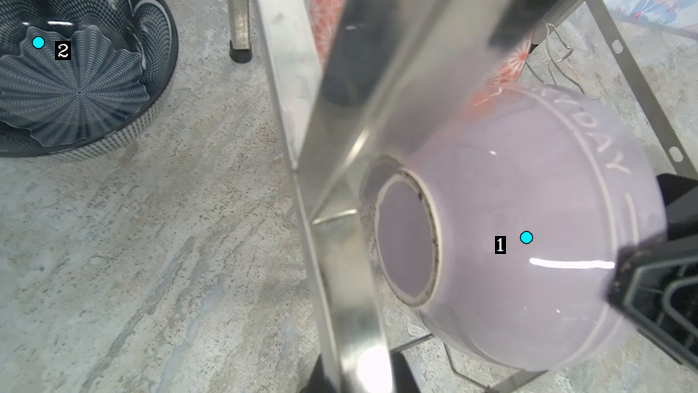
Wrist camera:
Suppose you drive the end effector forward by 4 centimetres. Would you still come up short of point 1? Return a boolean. false
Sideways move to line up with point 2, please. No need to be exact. left: 18 centimetres
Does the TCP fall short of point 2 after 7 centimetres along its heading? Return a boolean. true
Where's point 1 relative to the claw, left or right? right
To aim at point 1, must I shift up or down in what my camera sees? up
